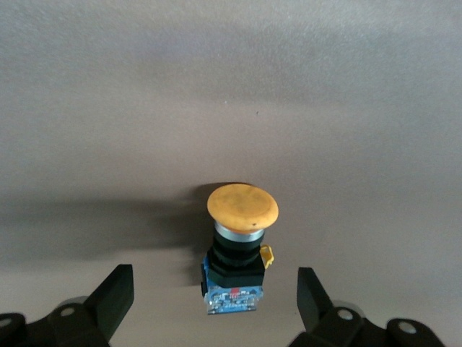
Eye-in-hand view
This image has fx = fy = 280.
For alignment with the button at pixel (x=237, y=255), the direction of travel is right.
